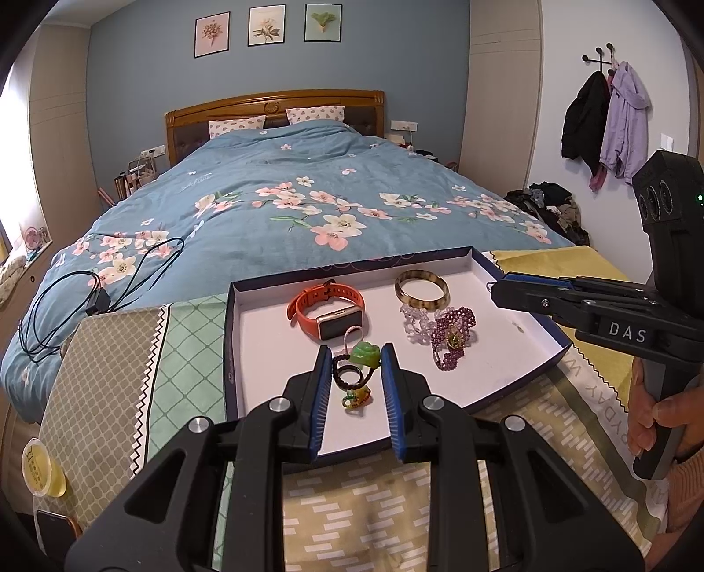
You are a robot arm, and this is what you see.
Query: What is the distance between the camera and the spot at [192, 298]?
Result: From where the picture was taken, the spot at [192, 298] is about 14.6 in away.
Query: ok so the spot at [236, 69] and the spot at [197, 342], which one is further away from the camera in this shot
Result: Of the spot at [236, 69] and the spot at [197, 342], the one sitting further away is the spot at [236, 69].
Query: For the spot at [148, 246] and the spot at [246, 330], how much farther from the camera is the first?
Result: With the spot at [246, 330] set to zero depth, the spot at [148, 246] sits at 13.6 in.
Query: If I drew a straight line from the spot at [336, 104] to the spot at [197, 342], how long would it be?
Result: Going straight from the spot at [336, 104] to the spot at [197, 342] covers 84.1 in.
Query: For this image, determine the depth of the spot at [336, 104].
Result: The depth at the spot at [336, 104] is 70.5 in.
